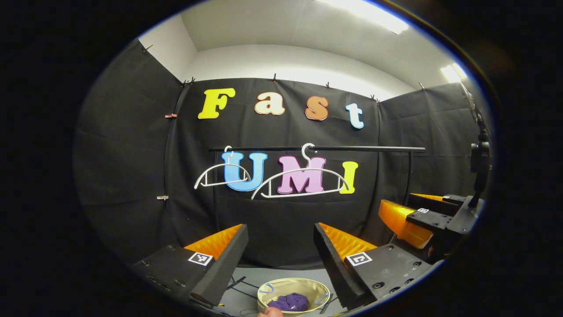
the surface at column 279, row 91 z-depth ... 39 inches.
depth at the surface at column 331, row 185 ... 35 inches.
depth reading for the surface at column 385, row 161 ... 35 inches.
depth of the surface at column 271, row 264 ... 36 inches.
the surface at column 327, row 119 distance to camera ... 37 inches.
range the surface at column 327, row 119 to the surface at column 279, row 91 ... 17 inches.
